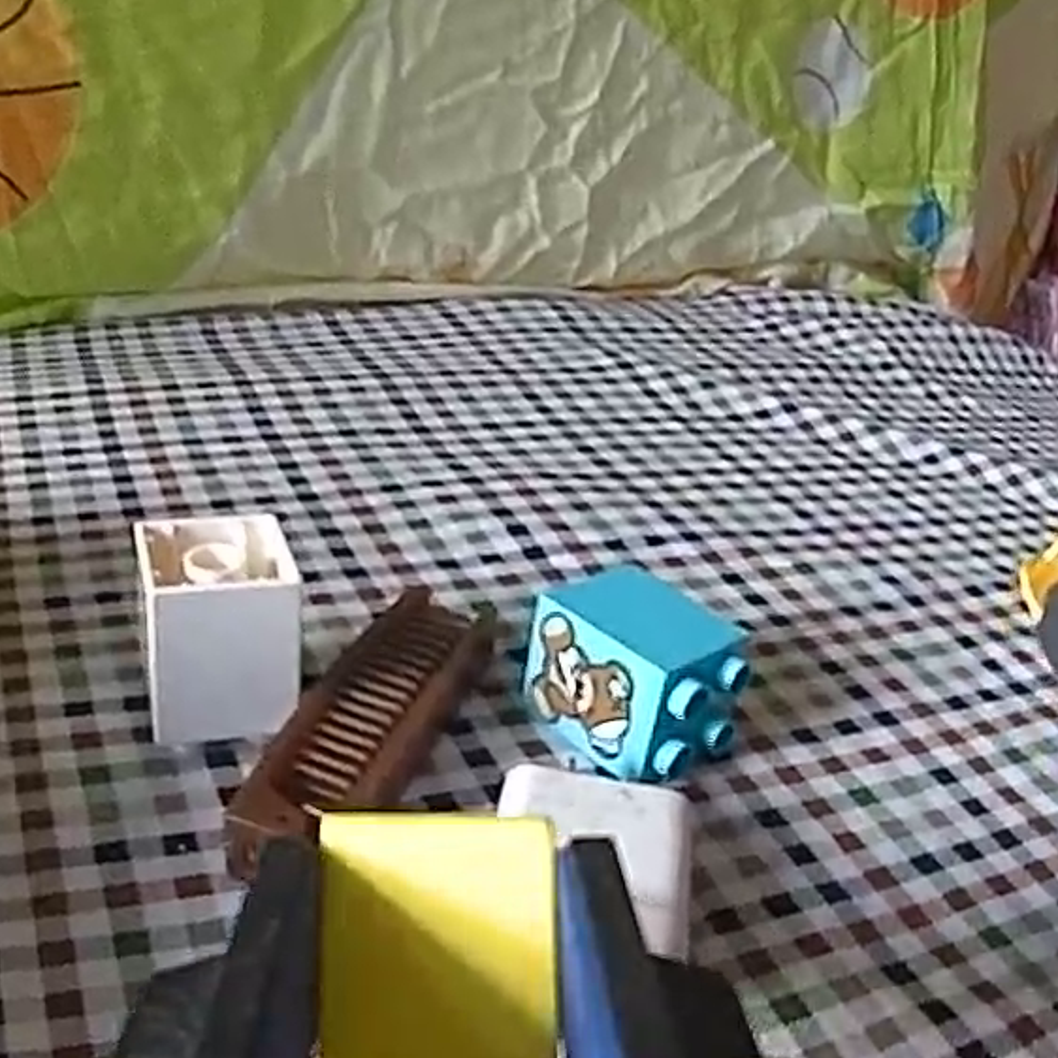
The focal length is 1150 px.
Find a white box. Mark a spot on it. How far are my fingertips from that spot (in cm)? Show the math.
Where the fingertips would meet: at (431, 883), depth ≈ 13.1 cm
White box: at (221, 582), depth ≈ 23.3 cm
Ahead = object depth - fingertip depth = 23.3 - 13.1 = 10.2 cm
Right of the fingertips ≈ -4.3 cm
Down from the fingertips ≈ -3.5 cm
Total distance = √(ahead² + right² + down²) = √(10.2² + (-4.3)² + (-3.5)²) = 11.6 cm
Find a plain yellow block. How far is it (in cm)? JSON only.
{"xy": [441, 983], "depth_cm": 11.5}
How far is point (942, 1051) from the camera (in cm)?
18.2
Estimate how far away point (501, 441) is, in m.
0.416
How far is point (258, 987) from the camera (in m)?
0.094
